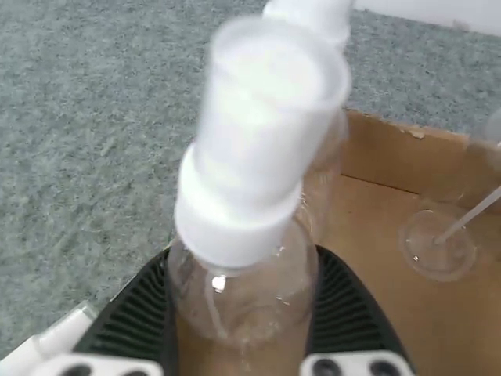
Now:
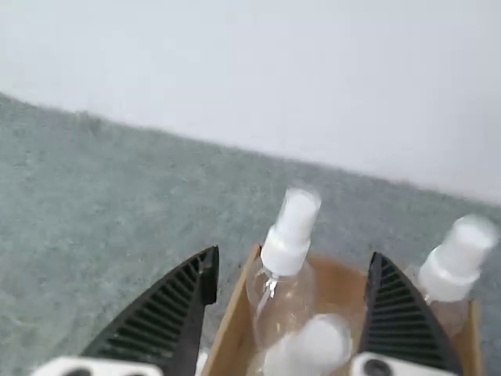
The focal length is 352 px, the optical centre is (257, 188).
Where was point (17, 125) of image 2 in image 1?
out of view
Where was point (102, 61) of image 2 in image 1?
out of view
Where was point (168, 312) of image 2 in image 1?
on the gripper
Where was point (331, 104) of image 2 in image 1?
out of view
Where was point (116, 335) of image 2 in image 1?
on the gripper
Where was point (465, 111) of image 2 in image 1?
out of view
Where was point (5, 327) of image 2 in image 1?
out of view
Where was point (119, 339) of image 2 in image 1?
on the gripper
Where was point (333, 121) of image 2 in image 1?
out of view
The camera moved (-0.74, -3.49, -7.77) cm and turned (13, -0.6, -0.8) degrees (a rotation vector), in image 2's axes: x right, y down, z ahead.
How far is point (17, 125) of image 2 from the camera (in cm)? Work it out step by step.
Same point in image 1: out of view, so can't triangulate
Estimated depth ≈ 56.5 cm
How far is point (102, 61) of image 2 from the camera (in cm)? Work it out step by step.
Same point in image 1: out of view, so can't triangulate
Estimated depth ≈ 54.9 cm
